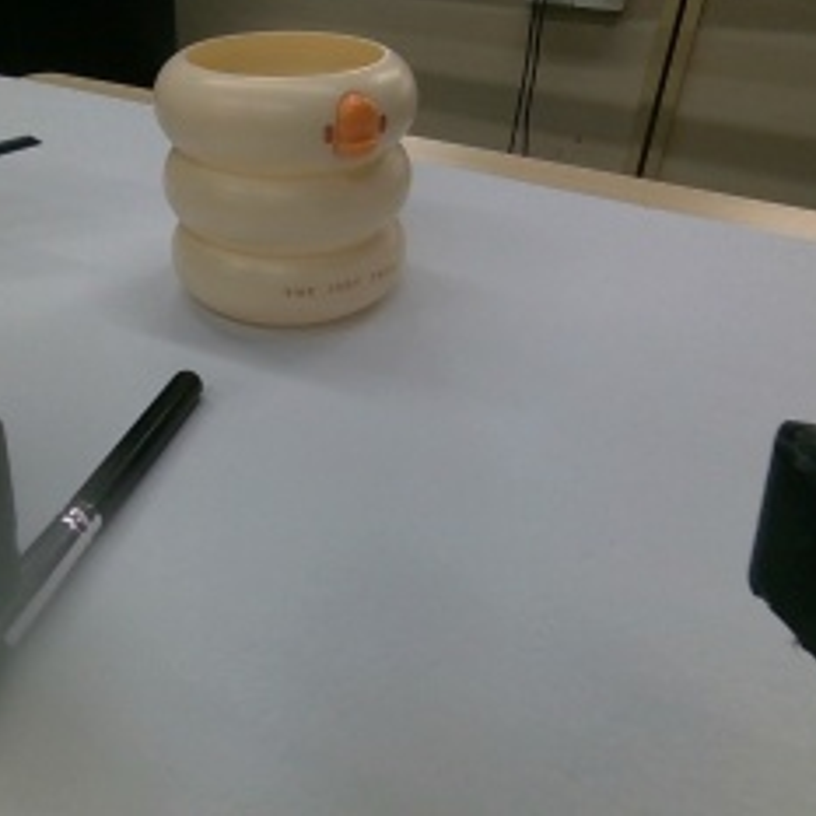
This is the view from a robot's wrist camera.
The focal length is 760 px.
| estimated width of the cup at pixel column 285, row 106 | 95 mm |
